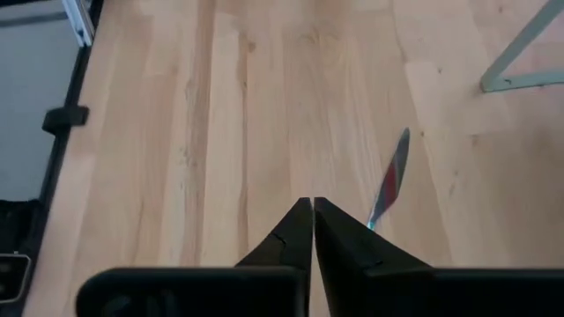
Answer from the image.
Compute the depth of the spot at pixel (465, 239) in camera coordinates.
Somewhere near 25.6 centimeters.

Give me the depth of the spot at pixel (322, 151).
Roughly 30.5 centimeters from the viewpoint.

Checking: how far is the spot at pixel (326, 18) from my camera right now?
Around 37.2 centimeters.

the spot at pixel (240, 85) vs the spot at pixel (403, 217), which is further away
The spot at pixel (240, 85) is deeper.

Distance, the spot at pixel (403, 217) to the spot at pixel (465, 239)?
That's roughly 5.6 centimeters.

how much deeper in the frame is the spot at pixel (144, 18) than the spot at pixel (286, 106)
Just about 8.8 centimeters.

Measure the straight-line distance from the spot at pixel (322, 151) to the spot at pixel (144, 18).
Approximately 34.1 centimeters.

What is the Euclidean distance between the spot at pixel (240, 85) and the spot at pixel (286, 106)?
Around 6.8 centimeters.

